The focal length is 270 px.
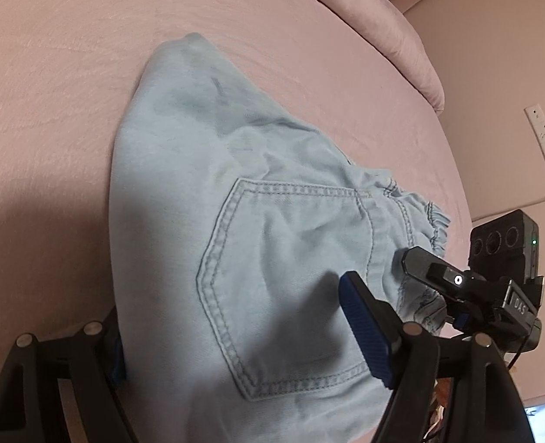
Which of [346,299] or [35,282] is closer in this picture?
[35,282]

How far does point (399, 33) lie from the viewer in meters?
0.417

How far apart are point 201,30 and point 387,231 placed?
0.187 m

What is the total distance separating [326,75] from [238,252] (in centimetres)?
22.2

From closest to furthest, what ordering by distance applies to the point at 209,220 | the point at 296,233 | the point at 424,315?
1. the point at 209,220
2. the point at 296,233
3. the point at 424,315

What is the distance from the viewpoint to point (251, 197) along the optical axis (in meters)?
0.123

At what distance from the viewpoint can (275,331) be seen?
110mm

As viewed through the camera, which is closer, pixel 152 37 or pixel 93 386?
pixel 93 386

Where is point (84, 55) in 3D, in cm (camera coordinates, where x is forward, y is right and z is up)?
(9.1, -9.5, 8.4)

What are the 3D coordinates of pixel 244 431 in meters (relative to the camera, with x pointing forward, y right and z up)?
(0.086, -0.010, -0.089)

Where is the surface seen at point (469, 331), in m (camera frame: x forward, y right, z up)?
(0.157, 0.158, -0.090)

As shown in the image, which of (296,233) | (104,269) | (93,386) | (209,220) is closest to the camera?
(93,386)

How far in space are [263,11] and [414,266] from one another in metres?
0.266

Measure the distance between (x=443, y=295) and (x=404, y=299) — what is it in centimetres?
2.8

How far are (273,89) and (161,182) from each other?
124mm

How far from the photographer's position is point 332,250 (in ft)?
0.447

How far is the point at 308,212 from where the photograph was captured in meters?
0.138

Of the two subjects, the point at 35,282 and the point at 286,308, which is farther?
the point at 286,308

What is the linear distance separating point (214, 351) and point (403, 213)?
154 mm

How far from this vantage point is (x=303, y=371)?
11.0 cm

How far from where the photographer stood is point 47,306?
68mm

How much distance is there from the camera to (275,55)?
7.71 inches

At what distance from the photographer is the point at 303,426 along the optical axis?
9.9cm
